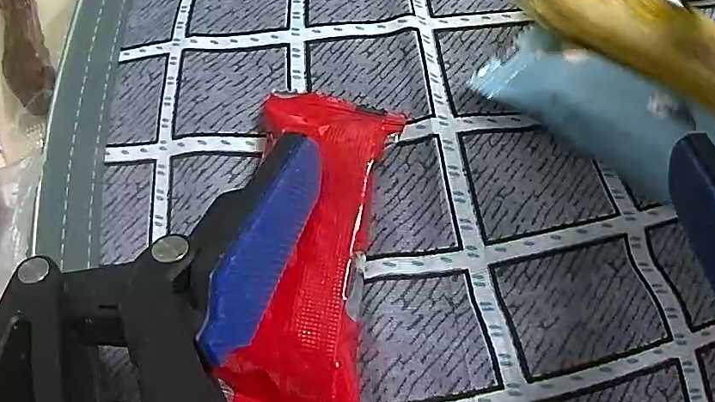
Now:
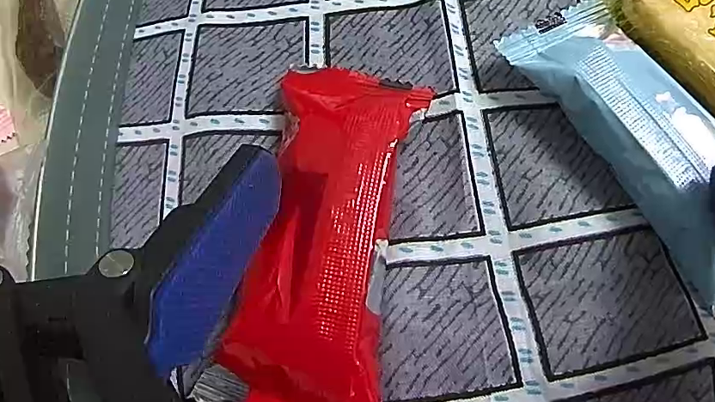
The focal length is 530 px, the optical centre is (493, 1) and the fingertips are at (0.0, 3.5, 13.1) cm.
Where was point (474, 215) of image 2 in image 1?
[452, 231]
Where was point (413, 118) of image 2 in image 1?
[390, 141]
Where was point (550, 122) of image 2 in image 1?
[521, 144]
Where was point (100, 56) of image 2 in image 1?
[90, 76]
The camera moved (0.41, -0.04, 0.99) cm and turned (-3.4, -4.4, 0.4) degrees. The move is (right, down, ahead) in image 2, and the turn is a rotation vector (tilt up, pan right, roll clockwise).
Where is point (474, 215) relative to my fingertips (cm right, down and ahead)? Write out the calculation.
In image 1: (452, 231)
Lens distortion: too large to triangulate
Depth by eye ~ 11.8 cm
Right of the camera ~ -0.5 cm
Down from the camera ~ 5.1 cm
Offset = (right, down, depth) - fingertips = (-0.5, 5.1, 11.8) - (0.0, 3.5, 13.1) = (-0.5, 1.6, -1.3) cm
Between the fingers? maybe
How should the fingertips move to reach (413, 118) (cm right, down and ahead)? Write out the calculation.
In image 1: (390, 141)
Lens distortion: too large to triangulate
Depth by eye ~ 12.5 cm
Right of the camera = (x - centre x) * depth / focal length = (413 - 493) * 12.5 / 530 = -1.9 cm
Down from the camera = (y - centre y) * depth / focal length = (118 - 1) * 12.5 / 530 = 2.8 cm
Offset = (right, down, depth) - fingertips = (-1.9, 2.8, 12.5) - (0.0, 3.5, 13.1) = (-1.9, -0.7, -0.6) cm
Between the fingers? yes
